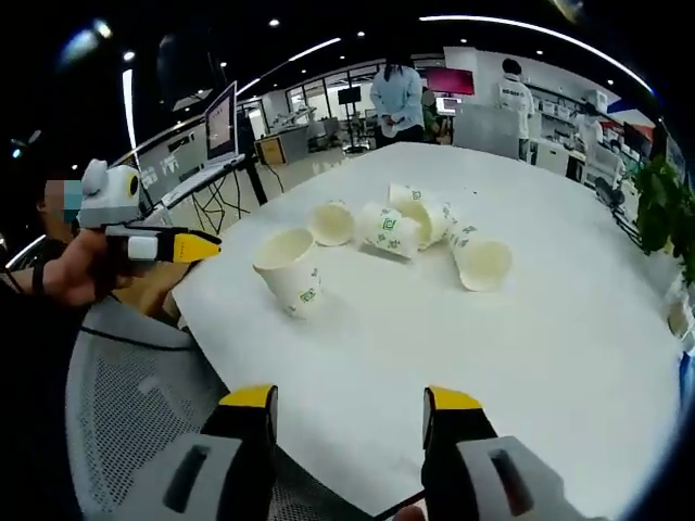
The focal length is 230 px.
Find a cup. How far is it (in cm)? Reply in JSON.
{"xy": [290, 279], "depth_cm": 22.3}
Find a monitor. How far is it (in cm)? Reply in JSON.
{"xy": [220, 114], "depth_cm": 49.7}
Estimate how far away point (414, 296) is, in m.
0.272
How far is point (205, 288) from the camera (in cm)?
35.6
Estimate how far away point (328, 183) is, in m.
0.638
